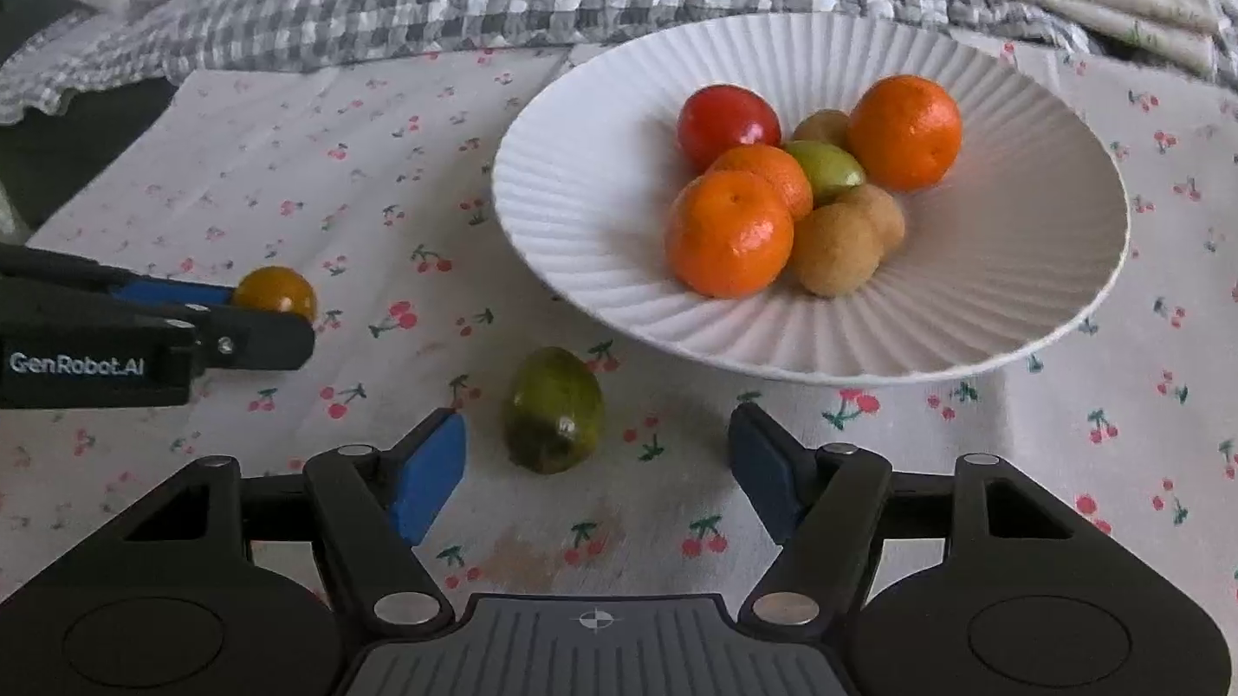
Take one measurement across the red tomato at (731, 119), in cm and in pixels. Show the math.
Real size ≈ 3.6 cm
Edge pixels: (677, 138), (770, 106)
Apparent size = √((770 − 677)² + (138 − 106)²) = 98 px
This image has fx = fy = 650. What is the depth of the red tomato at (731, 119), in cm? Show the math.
Distance from the camera = focal length × real size ÷ apparent size = 650 × 3.6 ÷ 98 = 23.9 cm
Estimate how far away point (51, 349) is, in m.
0.10
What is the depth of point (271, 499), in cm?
7.9
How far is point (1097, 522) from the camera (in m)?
0.12
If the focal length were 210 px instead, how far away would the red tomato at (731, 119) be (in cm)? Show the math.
Distance from the camera = focal length × real size ÷ apparent size = 210 × 3.6 ÷ 98 = 7.7 cm
